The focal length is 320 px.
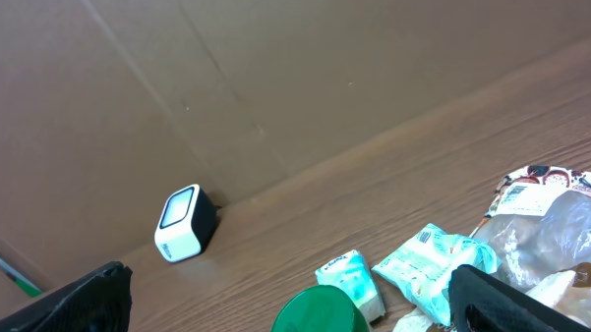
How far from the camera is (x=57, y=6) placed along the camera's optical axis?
1.796ft

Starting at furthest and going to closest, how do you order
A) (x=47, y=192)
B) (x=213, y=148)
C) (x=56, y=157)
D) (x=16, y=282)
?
1. (x=16, y=282)
2. (x=47, y=192)
3. (x=56, y=157)
4. (x=213, y=148)

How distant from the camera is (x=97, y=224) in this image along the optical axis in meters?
0.775

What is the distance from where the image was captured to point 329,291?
232 millimetres

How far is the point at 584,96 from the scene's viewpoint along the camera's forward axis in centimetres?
39.0

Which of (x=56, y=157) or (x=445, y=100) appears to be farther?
(x=56, y=157)

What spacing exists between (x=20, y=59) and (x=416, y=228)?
0.748m

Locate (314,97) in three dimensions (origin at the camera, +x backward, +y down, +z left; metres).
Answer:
(-0.587, -0.126, -0.034)

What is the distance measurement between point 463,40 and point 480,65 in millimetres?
54

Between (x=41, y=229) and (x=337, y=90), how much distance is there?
0.807 meters

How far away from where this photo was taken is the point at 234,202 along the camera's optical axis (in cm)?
69.7

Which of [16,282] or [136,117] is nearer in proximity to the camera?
[136,117]

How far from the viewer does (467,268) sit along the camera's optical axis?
3.44 inches

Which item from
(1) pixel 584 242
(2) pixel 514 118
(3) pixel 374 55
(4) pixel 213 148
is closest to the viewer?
(1) pixel 584 242

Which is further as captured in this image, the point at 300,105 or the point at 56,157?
the point at 56,157

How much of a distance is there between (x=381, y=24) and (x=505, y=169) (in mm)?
305

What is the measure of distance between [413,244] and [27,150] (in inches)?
31.77

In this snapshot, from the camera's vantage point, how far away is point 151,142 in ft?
2.154

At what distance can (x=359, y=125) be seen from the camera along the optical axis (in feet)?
1.982

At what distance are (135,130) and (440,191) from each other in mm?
574

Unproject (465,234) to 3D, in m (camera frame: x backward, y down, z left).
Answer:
(-0.314, 0.068, -0.169)

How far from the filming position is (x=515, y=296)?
0.071 m

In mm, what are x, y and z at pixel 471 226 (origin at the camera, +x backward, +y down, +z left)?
(-318, 61, -177)
